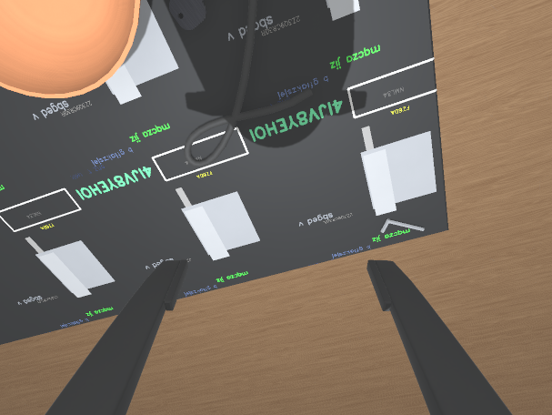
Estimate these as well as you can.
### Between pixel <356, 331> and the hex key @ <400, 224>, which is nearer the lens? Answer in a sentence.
The hex key @ <400, 224> is nearer.

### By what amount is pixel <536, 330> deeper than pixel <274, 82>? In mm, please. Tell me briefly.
Around 1218 mm, I think.

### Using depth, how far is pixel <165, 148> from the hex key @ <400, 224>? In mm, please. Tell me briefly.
Best guess: 244 mm.

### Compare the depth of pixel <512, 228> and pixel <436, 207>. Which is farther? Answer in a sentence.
Pixel <512, 228> is farther.

